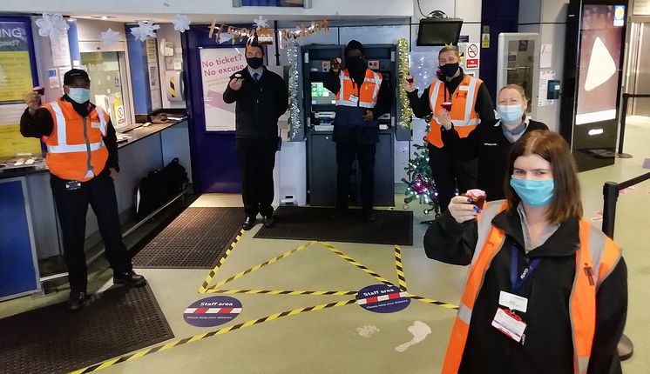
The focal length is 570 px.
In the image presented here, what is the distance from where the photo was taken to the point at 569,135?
7516 millimetres

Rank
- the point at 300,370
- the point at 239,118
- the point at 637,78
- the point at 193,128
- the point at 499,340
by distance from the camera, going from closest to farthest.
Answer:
the point at 499,340
the point at 300,370
the point at 239,118
the point at 193,128
the point at 637,78

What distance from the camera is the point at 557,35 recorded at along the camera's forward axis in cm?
738

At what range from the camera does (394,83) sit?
230 inches

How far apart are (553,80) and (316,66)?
3388 millimetres

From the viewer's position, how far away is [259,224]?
230 inches

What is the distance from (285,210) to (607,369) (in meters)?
4.72

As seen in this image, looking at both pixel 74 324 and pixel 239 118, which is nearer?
pixel 74 324

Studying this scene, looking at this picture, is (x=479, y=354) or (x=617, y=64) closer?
(x=479, y=354)

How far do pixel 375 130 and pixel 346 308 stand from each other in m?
2.23

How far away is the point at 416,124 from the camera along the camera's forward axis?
263 inches

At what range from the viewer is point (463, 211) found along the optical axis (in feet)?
6.12

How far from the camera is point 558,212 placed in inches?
69.4

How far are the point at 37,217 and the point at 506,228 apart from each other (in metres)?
4.02

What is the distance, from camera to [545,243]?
1729 millimetres

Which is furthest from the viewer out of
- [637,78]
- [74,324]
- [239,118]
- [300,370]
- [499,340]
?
[637,78]

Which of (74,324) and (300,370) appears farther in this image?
(74,324)

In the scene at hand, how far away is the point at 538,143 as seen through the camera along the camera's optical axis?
1803 mm

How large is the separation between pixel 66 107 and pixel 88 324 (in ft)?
4.96

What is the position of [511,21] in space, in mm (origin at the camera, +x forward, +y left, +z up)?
(7730, -2554, 2268)

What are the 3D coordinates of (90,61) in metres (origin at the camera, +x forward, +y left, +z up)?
(5.44, 2.26, 1.21)

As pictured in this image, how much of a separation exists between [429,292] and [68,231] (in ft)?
8.71

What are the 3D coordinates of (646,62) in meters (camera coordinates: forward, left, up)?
(10.91, -6.19, 2.41)
